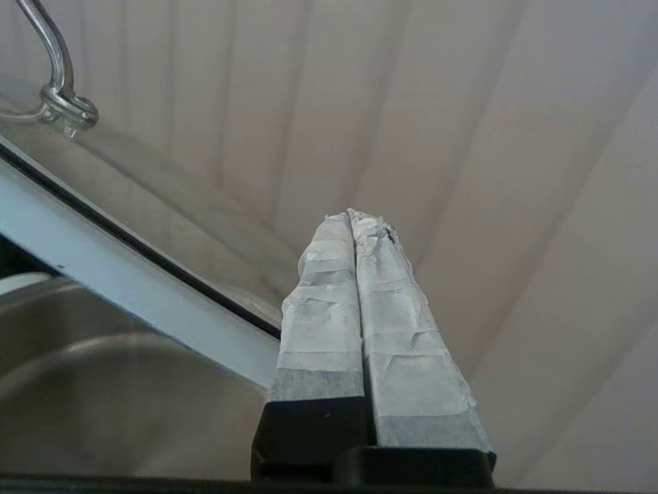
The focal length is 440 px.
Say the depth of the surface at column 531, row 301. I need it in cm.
30 centimeters
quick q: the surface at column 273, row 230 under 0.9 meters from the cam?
yes
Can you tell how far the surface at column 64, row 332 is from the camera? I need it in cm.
38 centimeters
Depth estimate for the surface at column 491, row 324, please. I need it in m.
0.33 meters
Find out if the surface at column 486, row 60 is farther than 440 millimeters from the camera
no
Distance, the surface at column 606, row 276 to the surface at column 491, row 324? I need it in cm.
9 centimeters
